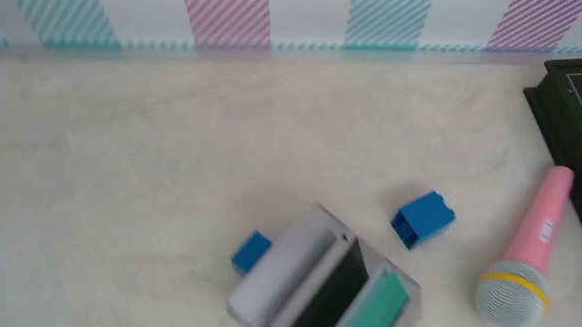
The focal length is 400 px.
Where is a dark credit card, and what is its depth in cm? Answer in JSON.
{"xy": [326, 302], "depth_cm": 27.6}
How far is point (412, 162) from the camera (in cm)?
39.0
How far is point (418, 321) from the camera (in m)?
0.33
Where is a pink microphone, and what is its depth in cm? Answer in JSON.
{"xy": [527, 261], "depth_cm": 31.0}
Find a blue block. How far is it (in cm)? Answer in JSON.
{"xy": [423, 221], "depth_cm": 32.9}
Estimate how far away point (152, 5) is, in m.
0.41
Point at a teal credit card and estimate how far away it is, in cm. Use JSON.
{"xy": [363, 323], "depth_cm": 28.0}
